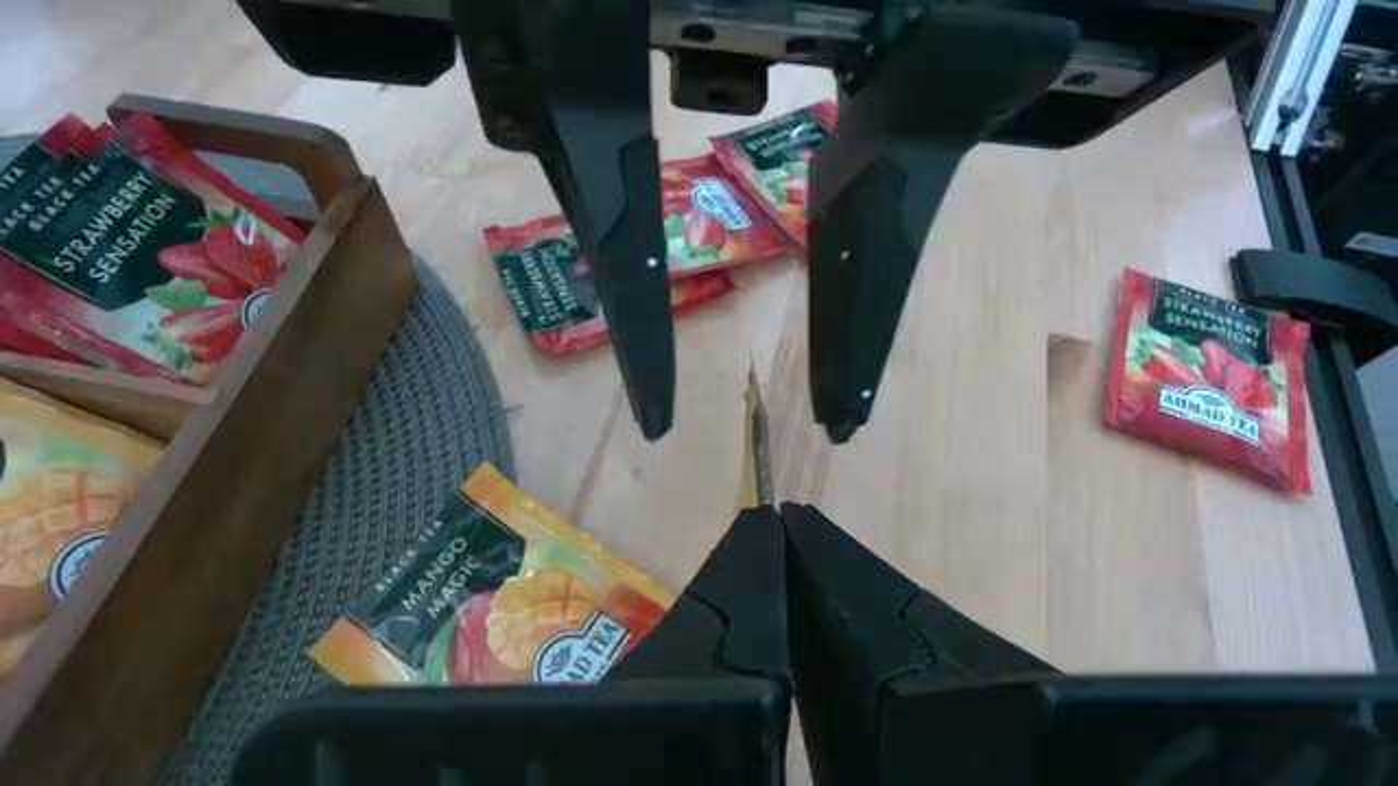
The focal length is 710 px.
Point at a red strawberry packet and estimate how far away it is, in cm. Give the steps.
Pixel: (1206, 372)
Endpoints: (1112, 351), (1305, 408)
Size in pixels = √((1305 - 1112)² + (408 - 351)²) = 201 px
Real size ≈ 6.5 cm
Depth = focal length × real size / size in pixels = 710 × 6.5 / 201 = 23.0 cm
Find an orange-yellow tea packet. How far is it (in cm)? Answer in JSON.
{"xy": [507, 603], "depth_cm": 18.9}
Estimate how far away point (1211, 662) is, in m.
0.20
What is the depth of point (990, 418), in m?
0.23
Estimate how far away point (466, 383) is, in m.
0.23
